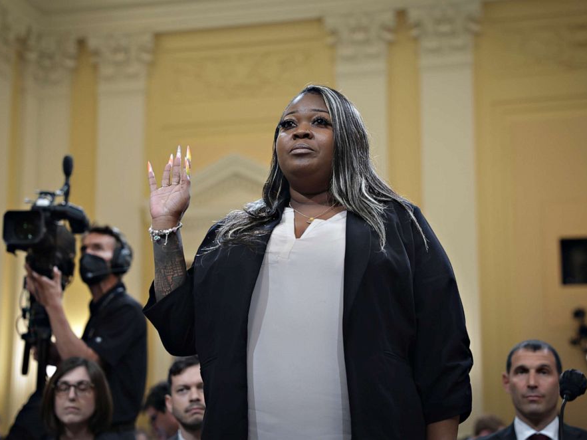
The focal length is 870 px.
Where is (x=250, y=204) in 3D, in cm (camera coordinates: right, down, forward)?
(-11, -4, 215)

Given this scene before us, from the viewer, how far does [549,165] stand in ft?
29.0

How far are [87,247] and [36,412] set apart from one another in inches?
32.0

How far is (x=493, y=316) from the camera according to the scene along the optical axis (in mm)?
8743

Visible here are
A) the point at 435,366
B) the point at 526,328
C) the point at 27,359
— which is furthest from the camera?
the point at 526,328

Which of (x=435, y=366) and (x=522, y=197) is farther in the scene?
(x=522, y=197)

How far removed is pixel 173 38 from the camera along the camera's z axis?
1002 cm

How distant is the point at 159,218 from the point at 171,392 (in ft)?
7.57

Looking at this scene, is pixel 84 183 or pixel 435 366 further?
pixel 84 183

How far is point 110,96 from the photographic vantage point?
9.96m

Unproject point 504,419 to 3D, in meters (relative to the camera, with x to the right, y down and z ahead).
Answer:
(2.06, 1.95, 8.48)

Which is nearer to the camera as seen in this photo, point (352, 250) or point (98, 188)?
point (352, 250)

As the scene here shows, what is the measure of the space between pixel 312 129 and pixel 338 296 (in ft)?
1.32

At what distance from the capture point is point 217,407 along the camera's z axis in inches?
73.1

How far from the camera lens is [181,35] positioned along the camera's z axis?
1002cm

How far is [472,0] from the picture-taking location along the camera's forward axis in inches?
356

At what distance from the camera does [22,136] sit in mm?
9835

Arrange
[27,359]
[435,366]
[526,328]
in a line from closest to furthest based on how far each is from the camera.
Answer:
[435,366]
[27,359]
[526,328]

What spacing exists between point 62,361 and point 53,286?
1.13ft

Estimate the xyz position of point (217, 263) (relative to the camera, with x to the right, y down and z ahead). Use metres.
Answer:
(-0.18, 0.10, 2.01)

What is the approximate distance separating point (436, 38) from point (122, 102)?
3587 millimetres

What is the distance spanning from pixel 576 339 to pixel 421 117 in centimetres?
272

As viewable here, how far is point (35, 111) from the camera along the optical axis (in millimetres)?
10061
